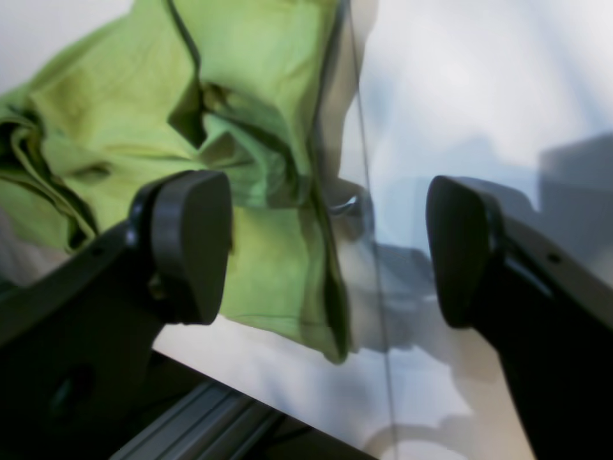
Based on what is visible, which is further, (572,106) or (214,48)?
(214,48)

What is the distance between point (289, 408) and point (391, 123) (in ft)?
0.654

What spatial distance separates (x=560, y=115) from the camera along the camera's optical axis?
3.85 inches

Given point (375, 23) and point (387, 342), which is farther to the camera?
point (387, 342)

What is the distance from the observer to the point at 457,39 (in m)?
0.107

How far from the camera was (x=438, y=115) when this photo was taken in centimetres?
11.8

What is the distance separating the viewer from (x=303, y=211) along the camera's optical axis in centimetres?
15.5

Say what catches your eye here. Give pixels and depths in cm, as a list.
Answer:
- table (490, 96): 10.7 cm

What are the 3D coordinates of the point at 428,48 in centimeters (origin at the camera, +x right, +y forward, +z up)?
(4.0, 11.3, 6.0)

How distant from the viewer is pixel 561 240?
0.108 meters

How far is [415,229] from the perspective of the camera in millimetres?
138

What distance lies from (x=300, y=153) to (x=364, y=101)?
0.102 ft

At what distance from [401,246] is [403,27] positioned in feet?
0.264

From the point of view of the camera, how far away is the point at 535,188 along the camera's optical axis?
10.8 cm

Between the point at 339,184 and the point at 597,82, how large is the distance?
0.092 meters

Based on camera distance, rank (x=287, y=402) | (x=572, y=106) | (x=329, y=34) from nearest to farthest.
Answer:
1. (x=572, y=106)
2. (x=329, y=34)
3. (x=287, y=402)

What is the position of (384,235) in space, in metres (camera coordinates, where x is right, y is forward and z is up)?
(0.034, 0.148, -0.002)

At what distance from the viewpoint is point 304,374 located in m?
0.217
